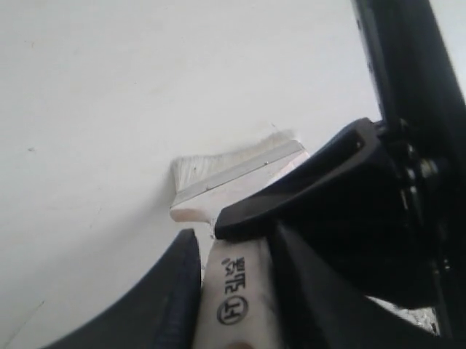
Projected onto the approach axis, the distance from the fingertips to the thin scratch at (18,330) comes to 8.2cm.
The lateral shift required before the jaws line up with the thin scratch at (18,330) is 14.2cm to the left.
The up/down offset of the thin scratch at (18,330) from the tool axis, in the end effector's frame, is 11.8cm down.
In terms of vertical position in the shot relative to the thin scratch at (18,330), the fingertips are further up.
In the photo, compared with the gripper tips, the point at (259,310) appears lower.
